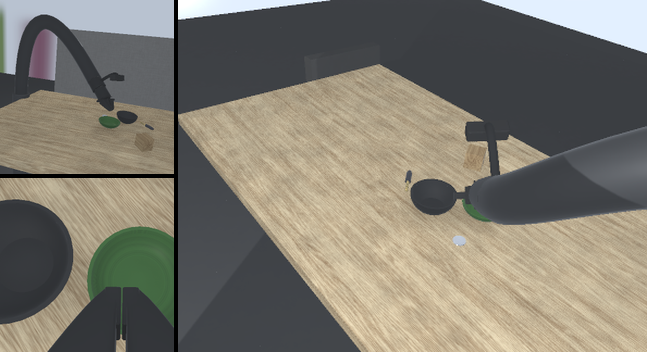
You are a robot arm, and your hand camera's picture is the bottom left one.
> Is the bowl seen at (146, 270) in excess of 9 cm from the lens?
Yes
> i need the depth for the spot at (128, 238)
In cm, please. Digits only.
17.0
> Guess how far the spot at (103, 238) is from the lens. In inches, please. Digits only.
7.3
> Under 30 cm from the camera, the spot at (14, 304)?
Yes
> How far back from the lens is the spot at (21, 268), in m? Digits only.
0.184
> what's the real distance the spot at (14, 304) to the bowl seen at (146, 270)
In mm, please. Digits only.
111
